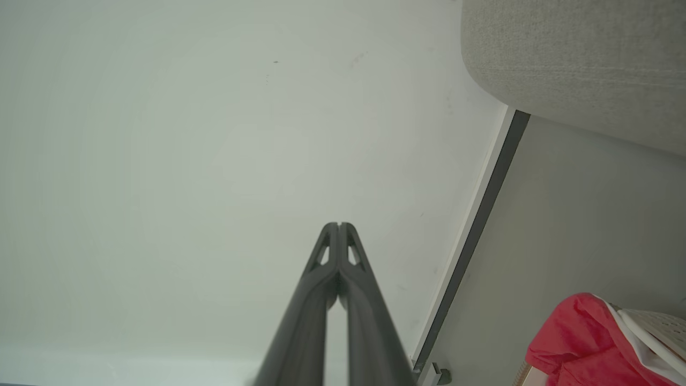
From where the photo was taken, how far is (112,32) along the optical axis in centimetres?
48.0

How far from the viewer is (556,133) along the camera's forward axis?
548 millimetres

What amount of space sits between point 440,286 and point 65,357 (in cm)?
140.5

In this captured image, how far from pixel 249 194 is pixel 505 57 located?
0.585 m

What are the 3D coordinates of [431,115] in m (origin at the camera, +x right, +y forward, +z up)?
(0.206, 0.600, 0.222)

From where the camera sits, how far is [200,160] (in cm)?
61.6

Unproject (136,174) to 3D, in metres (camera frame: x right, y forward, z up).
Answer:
(-0.491, 0.618, 0.090)

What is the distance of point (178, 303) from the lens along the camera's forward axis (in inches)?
32.87

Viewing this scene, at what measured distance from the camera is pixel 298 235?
0.737 m

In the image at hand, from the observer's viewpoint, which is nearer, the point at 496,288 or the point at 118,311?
the point at 496,288

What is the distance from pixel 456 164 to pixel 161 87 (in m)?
0.690

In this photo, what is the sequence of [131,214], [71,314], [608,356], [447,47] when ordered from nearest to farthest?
[608,356], [447,47], [131,214], [71,314]

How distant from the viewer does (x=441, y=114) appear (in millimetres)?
601

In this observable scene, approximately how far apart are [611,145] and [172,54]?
32.72 inches

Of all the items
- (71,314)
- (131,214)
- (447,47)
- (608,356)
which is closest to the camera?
(608,356)

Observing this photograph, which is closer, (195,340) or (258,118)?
(258,118)

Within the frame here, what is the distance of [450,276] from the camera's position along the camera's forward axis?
83.9cm

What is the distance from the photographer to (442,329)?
3.124ft

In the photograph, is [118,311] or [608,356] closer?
[608,356]

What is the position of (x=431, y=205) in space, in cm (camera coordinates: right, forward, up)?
(24.6, 71.8, 1.8)

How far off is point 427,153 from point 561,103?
0.425 metres

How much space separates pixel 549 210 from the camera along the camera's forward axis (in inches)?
22.03

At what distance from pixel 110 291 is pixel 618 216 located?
1260 mm
